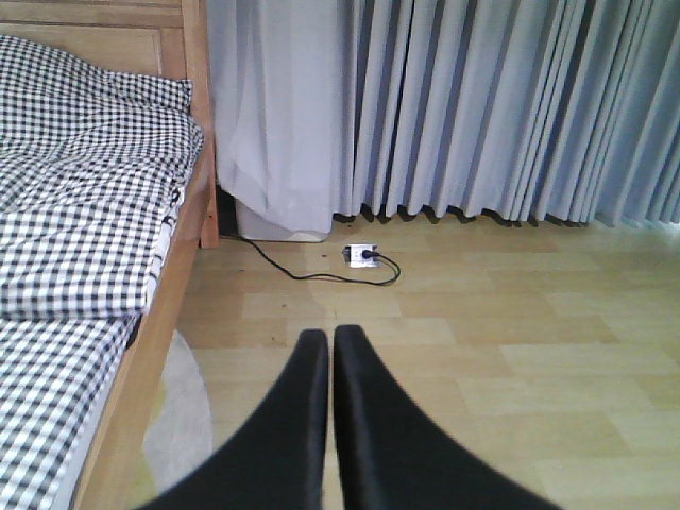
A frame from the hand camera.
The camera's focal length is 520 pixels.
(1) Guess how far the surface at (602, 31) is from the lens.
(A) 5.51 meters (B) 1.83 meters (C) 3.18 meters
Solution: B
(2) Need depth of the surface at (479, 410) from the camera.
(A) 0.18 meters (B) 1.32 meters (C) 0.36 meters (D) 0.69 meters
Solution: B
(3) What's the distance to the bed at (97, 191) from the camera position?
(A) 0.96 meters (B) 0.49 meters
Solution: A
